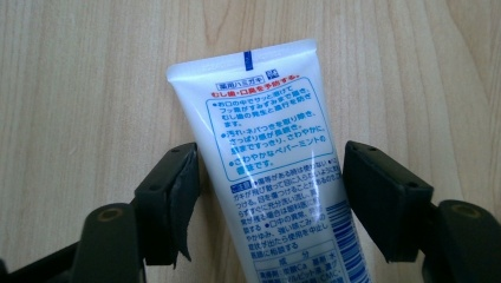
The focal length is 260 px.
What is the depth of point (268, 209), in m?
0.082
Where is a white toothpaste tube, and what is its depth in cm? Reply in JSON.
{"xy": [249, 92], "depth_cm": 10.0}
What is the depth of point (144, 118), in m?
0.105
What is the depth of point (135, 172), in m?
0.103
